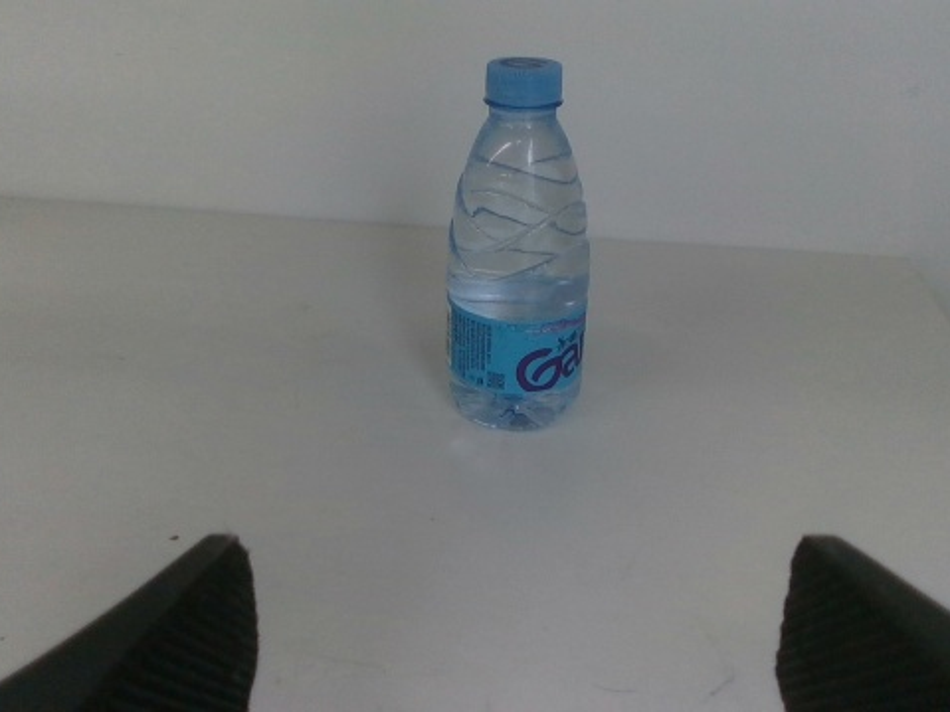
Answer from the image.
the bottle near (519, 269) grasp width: 61 mm.
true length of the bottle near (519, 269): 166 mm.
